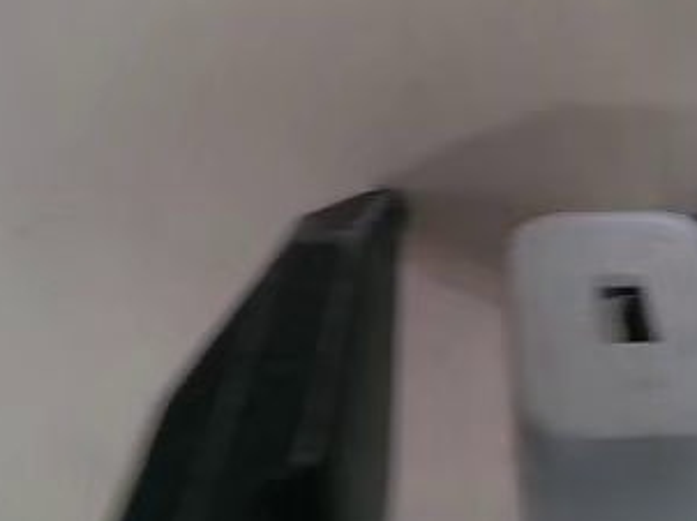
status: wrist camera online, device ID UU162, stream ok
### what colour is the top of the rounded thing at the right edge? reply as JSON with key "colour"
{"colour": "white"}

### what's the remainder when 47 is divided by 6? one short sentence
The remainder is 5.

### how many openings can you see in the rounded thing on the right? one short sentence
There is one opening visible in it.

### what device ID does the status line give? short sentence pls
The device ID is UU162.

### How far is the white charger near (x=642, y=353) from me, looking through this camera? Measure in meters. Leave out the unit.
0.080

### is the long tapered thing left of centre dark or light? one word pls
Dark

